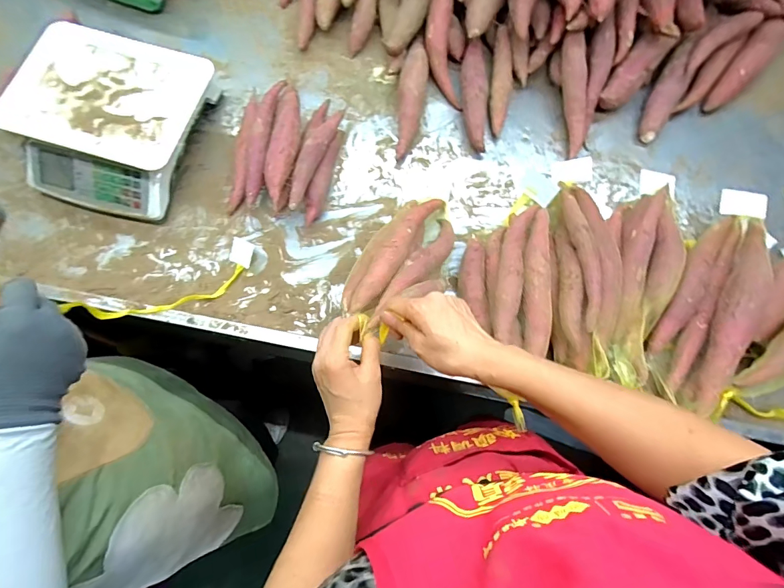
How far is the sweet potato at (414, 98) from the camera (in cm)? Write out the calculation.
Opposite edges: (419, 36), (401, 160)
Physical span: about 22.1 cm
Apparent span = sqrt((419 - 401)^2 + (160 - 36)^2) = 125 px
Focal length: about 400 px
Distance = focal length * physical span / apparent span = 400 * 22.1 / 125 = 70.7 cm
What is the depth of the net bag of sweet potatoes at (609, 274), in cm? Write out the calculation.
Opposite edges: (638, 199), (638, 387)
Physical span: about 28.5 cm
Apparent span = 387 - 199 = 188 px
Distance = focal length * physical span / apparent span = 400 * 28.5 / 188 = 60.6 cm
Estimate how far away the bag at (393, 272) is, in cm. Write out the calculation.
Opposite edges: (343, 305), (444, 204)
Physical span: about 20.4 cm
Apparent span = sqrt((444 - 343)^2 + (305 - 204)^2) = 143 px
Distance = focal length * physical span / apparent span = 400 * 20.4 / 143 = 57.1 cm
